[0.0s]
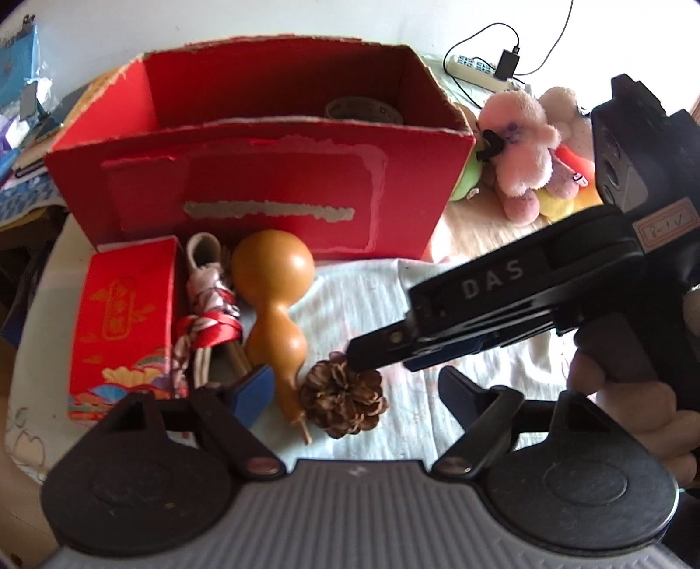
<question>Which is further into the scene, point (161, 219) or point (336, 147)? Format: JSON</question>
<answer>{"result": "point (161, 219)"}</answer>
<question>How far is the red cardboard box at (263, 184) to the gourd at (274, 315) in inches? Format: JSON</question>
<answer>{"result_in": 3.2}</answer>
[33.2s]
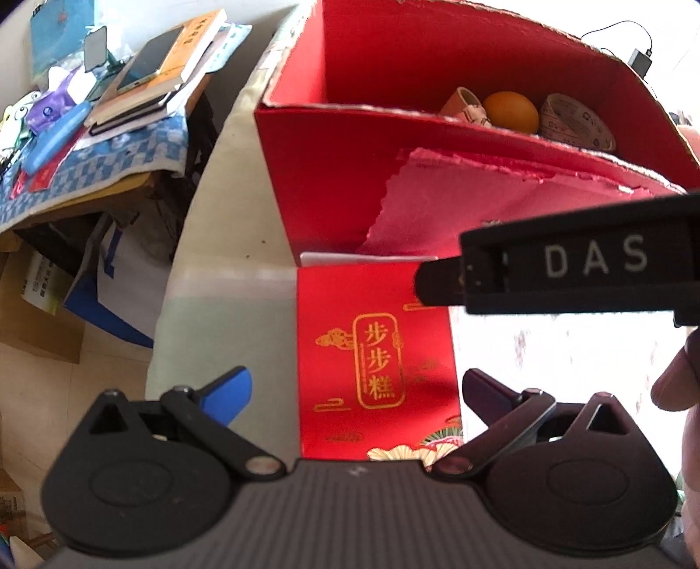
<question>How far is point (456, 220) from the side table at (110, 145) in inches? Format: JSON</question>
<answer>{"result_in": 16.7}</answer>
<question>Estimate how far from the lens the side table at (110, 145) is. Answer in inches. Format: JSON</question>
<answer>{"result_in": 11.6}</answer>
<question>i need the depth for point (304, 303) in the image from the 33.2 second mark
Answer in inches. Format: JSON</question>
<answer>{"result_in": 6.5}</answer>
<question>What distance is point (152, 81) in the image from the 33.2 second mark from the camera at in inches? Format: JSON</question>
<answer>{"result_in": 11.3}</answer>
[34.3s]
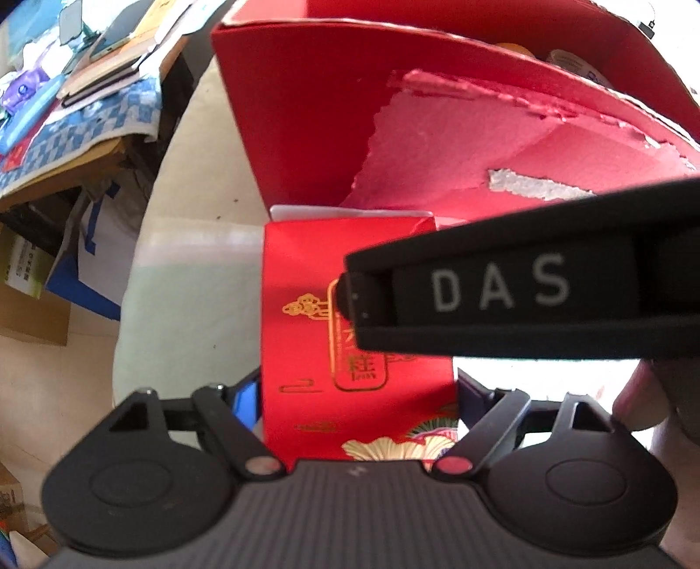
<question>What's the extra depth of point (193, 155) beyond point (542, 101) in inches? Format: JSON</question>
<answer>{"result_in": 4.8}</answer>
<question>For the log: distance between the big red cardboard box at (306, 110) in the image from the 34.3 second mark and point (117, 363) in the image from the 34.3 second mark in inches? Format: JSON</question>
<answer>{"result_in": 7.1}</answer>
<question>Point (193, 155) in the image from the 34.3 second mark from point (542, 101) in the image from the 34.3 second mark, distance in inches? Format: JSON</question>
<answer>{"result_in": 8.8}</answer>
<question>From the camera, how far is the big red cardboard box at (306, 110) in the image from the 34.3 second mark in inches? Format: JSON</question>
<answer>{"result_in": 3.9}</answer>
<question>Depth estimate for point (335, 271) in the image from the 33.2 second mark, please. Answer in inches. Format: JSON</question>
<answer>{"result_in": 6.8}</answer>
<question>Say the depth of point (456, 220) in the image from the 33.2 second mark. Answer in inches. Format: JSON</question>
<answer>{"result_in": 6.1}</answer>
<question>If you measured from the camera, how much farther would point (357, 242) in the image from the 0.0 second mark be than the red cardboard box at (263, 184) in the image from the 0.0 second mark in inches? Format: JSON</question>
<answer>{"result_in": 2.4}</answer>
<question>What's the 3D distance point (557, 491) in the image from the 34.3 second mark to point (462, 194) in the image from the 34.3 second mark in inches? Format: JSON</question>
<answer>{"result_in": 5.1}</answer>
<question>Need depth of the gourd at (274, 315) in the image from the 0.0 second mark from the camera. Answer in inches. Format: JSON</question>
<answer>{"result_in": 7.8}</answer>
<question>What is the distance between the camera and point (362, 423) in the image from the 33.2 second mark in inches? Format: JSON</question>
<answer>{"result_in": 5.6}</answer>
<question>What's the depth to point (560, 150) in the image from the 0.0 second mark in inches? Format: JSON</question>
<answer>{"result_in": 11.5}</answer>
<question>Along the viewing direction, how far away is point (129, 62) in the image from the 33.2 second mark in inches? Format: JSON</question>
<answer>{"result_in": 12.9}</answer>
